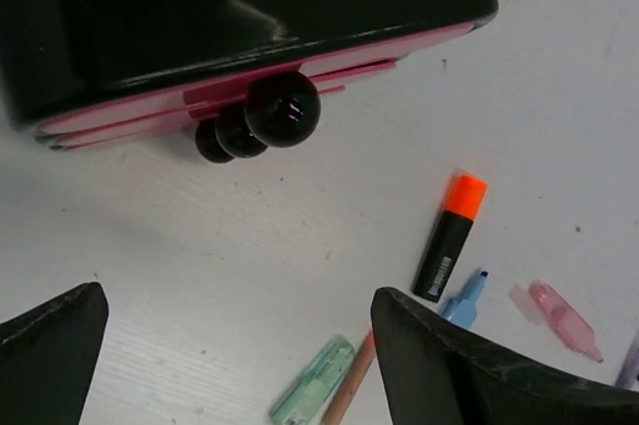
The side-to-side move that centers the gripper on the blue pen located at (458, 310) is seven inches right.
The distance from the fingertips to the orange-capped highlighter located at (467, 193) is twelve inches.
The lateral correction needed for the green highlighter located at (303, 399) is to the right.
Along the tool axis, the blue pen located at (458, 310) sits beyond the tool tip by five inches.
